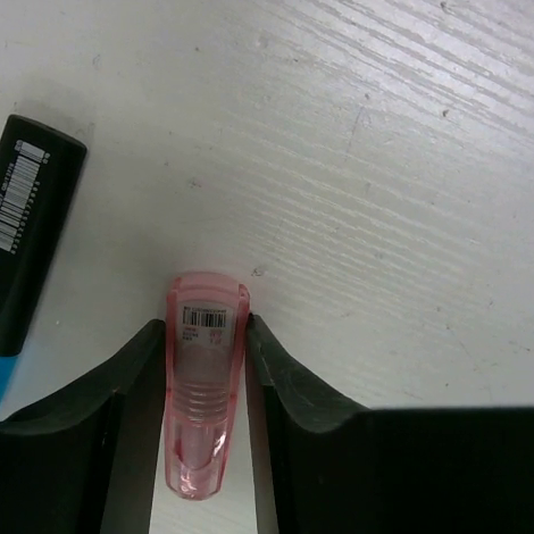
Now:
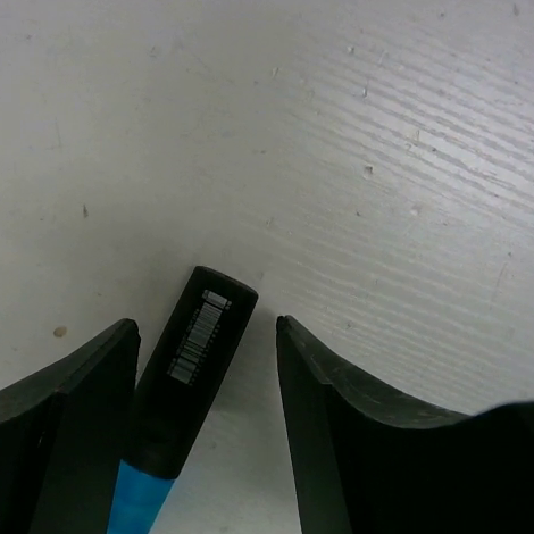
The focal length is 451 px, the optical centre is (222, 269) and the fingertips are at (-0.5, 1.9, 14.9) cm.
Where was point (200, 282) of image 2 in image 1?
[13, 133]
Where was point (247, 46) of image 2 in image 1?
out of view
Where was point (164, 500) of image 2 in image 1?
[9, 377]
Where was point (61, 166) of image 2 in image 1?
out of view
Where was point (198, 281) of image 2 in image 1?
[11, 131]
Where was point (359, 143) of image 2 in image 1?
out of view
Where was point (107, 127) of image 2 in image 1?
out of view
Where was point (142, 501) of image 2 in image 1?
out of view
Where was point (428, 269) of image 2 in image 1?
[278, 115]
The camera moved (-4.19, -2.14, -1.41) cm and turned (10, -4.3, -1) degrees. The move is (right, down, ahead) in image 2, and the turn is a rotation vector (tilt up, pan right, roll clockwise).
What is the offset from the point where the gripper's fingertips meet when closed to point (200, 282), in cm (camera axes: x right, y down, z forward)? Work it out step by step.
In image 1: (13, 133)
Lens distortion: small
Corrected for the turn = (13, 133) rotated by (-10, 4.3, 1) degrees = (61, 215)
Parallax in x = 61 − 200 = -139 px
Pixels from centre = 61 − 222 = -161 px
Depth = (focal length × move right − pixels from centre × move ahead) / parallax = (451 × (-4.19) − (-161) × (-1.41)) / (-139) = (-1889.69 − 227.01) / (-139) = -2116.7 / (-139) = 15.2 cm
Right of the camera = (x − centre x) × depth / focal length = (200 − 222) × 15.2 / 451 = -0.7 cm
Down from the camera = (y − centre y) × depth / focal length = (282 − 269) × 15.2 / 451 = 0.4 cm
Offset = (right, down, depth) − fingertips = (-0.7, 0.4, 15.2) − (-0.5, 1.9, 14.9) = (-0.2, -1.5, 0.3) cm
Is that point where the fingertips would close? maybe
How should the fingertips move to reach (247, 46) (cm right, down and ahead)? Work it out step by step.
In image 1: out of view, so can't triangulate
Depth ≈ 14.9 cm
Right of the camera = (x − centre x) × depth / focal length = (247 − 222) × 14.9 / 451 = 0.8 cm
Down from the camera = (y − centre y) × depth / focal length = (46 − 269) × 14.9 / 451 = -7.4 cm
Offset = (right, down, depth) − fingertips = (0.8, -7.4, 14.9) − (-0.5, 1.9, 14.9) = (1.3, -9.3, 0.0) cm
Is that point where the fingertips would close? no
